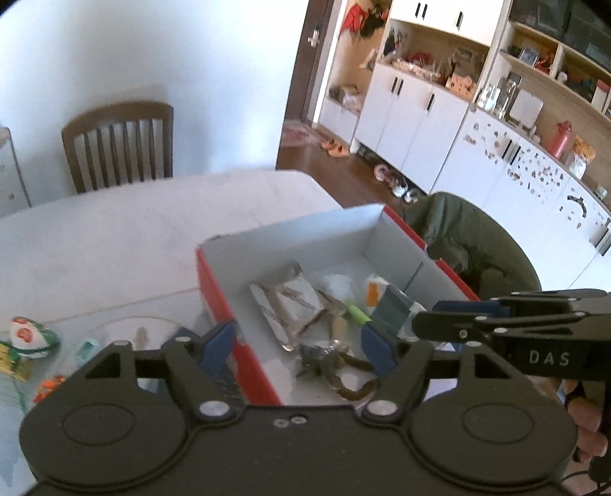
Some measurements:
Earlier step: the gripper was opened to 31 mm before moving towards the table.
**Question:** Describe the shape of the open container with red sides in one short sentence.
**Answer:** It is rectangular.

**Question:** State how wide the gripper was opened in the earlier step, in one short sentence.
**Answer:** The gripper was opened to 31 mm.

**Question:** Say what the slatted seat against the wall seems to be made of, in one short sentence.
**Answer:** It seems to be made of wood.

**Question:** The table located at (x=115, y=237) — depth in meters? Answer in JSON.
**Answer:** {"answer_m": 0.397}

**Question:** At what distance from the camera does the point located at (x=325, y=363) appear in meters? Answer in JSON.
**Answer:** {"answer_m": 0.303}

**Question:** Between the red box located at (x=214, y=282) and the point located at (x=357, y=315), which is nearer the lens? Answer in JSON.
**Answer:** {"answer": "red box"}

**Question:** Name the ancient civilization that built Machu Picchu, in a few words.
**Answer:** The Inca civilization

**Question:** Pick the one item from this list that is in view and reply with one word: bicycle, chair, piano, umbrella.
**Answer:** Chair

